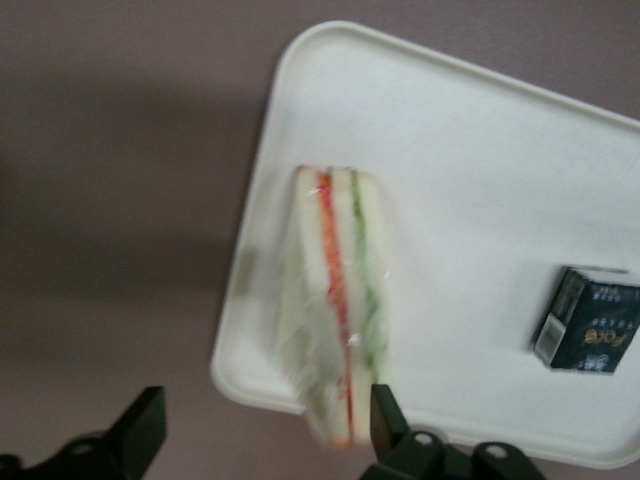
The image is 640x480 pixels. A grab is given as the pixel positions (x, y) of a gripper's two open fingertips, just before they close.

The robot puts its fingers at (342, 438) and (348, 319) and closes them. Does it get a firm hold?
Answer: No

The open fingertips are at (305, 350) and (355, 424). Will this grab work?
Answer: No

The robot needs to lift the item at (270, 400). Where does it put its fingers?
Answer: [[279, 379], [382, 398]]

